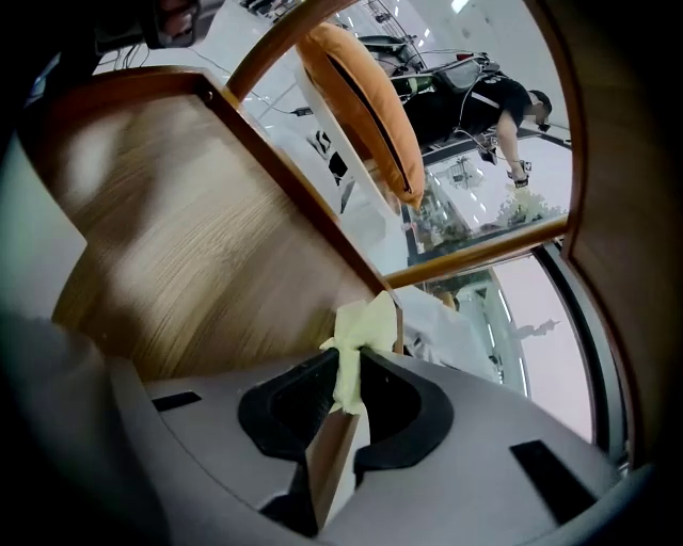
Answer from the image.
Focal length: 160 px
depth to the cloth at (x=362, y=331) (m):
0.111
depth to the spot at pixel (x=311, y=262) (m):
0.112
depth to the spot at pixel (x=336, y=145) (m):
0.244
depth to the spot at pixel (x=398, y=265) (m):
0.607
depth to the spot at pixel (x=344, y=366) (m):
0.101
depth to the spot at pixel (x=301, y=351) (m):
0.091
